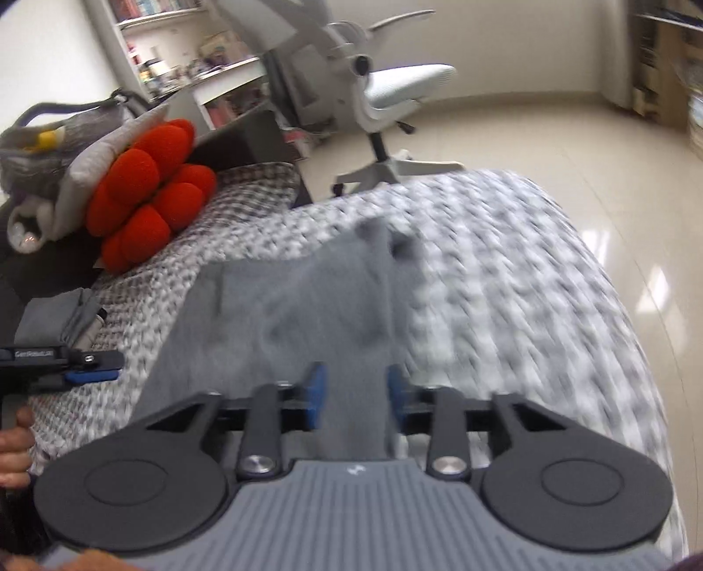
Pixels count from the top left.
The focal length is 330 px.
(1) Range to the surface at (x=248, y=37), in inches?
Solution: roughly 29.0 in
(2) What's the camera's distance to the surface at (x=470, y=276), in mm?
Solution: roughly 290 mm
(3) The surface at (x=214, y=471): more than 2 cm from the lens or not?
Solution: yes
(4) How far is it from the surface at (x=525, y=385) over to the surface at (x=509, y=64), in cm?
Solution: roughly 221.0 cm
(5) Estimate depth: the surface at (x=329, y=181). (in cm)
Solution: roughly 160.8 cm
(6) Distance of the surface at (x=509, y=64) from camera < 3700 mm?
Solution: yes
